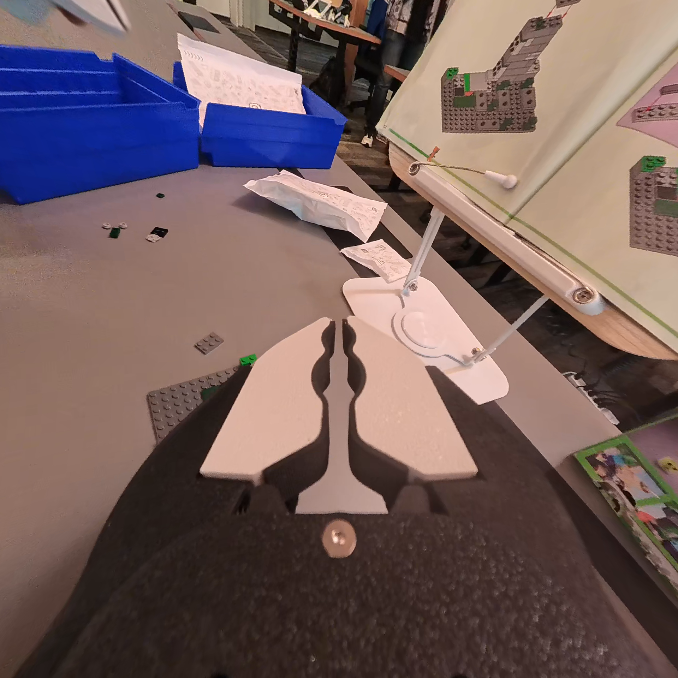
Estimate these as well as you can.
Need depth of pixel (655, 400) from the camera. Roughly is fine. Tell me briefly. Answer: The distance between the lens and pixel (655, 400) is 154 centimetres.
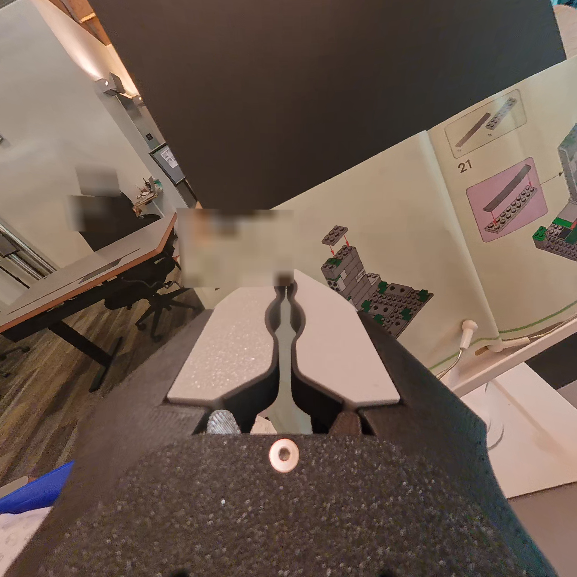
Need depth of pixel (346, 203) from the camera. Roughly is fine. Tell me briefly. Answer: The distance between the lens and pixel (346, 203) is 17 centimetres.
